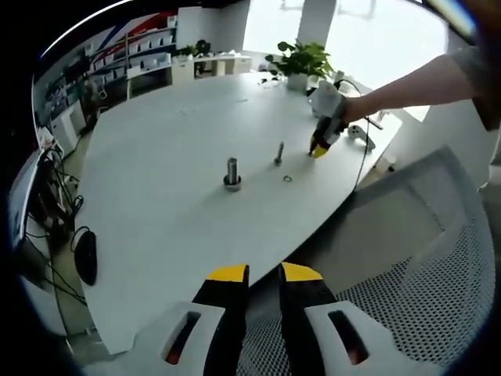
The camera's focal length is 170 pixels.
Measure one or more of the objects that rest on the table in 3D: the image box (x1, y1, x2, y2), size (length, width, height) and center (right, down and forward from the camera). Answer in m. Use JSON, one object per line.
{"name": "metal bolt", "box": [227, 157, 238, 185], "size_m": [0.019, 0.017, 0.068], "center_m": [-0.033, -0.022, 0.316]}

